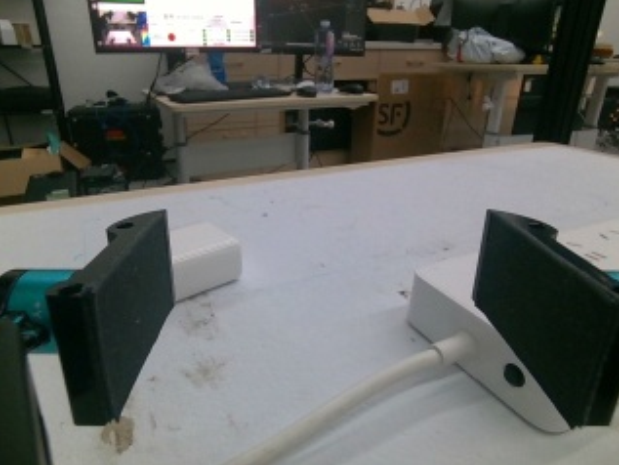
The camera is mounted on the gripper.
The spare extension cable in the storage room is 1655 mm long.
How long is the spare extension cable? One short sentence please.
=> The spare extension cable is 1655 mm long.
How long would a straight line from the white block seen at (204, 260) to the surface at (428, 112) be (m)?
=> 2.822 m
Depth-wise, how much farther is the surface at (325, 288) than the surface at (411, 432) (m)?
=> 0.096 m
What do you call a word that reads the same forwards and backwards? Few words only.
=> It's a palindrome
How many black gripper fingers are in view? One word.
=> Two
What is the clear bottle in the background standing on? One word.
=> Desk
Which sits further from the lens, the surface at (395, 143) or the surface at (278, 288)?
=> the surface at (395, 143)
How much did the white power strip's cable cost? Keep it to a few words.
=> Can't tell from the photo
